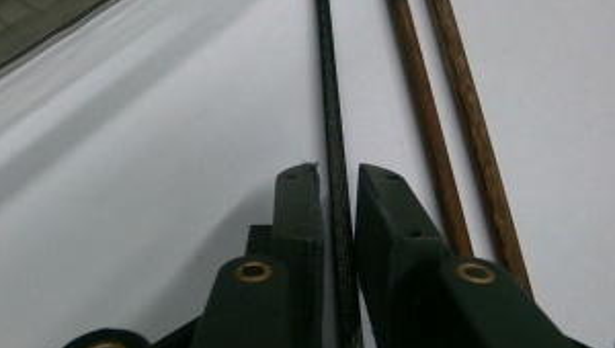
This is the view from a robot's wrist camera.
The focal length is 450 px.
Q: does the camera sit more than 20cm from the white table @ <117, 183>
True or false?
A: False.
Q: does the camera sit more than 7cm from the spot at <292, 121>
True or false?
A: True.
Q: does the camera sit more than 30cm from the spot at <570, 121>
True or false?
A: False.
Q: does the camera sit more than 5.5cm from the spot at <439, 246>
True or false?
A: True.
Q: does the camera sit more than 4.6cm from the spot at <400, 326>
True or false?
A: True.
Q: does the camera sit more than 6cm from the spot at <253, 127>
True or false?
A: True.
